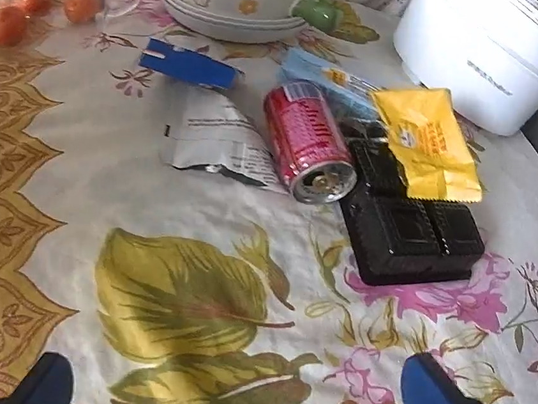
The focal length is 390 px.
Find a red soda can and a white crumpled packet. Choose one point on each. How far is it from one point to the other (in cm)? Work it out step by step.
Red soda can: at (307, 140), depth ≈ 25.3 cm
White crumpled packet: at (221, 140), depth ≈ 27.1 cm
Offset across the image ≈ 5.8 cm
Depth offset = 27.1 − 25.3 = 1.8 cm
Distance = √(offset across the image² + depth offset²) = √(5.8² + 1.8²) = 6.1 cm
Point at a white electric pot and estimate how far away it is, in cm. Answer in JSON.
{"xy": [482, 48], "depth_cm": 31.9}
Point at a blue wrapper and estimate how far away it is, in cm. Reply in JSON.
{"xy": [188, 64], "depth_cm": 24.7}
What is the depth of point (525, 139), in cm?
44.9
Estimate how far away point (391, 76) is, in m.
0.409
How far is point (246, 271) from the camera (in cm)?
24.7
